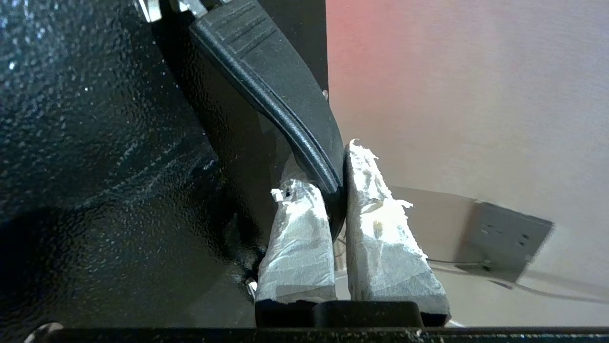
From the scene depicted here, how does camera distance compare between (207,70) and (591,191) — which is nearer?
(207,70)

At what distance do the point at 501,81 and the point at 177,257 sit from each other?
0.34m

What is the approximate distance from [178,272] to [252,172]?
55mm

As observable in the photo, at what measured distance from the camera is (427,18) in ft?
1.01

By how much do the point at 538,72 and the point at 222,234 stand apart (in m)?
0.34

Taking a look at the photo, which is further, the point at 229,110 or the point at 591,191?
the point at 591,191

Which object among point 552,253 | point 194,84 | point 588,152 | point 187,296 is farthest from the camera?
point 552,253

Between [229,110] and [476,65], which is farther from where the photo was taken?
[476,65]

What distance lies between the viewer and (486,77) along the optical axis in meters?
0.32

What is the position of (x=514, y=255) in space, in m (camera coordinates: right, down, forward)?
(0.317, 0.125, 0.461)

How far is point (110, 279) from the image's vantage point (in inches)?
3.88

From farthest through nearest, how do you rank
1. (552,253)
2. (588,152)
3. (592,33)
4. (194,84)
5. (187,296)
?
1. (552,253)
2. (588,152)
3. (592,33)
4. (187,296)
5. (194,84)

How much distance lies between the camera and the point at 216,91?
118 millimetres

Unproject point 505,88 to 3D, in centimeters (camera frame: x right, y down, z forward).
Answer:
(21.1, -9.0, 32.0)

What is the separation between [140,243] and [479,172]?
0.41 metres

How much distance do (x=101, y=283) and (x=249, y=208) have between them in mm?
70

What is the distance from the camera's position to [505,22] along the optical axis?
0.917 ft

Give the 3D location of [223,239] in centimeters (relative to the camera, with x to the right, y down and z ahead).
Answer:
(-3.8, 3.1, 14.0)

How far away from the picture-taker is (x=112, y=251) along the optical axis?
0.10 meters

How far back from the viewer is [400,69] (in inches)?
14.07

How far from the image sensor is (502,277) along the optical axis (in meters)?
0.50

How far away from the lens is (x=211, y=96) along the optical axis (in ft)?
0.38
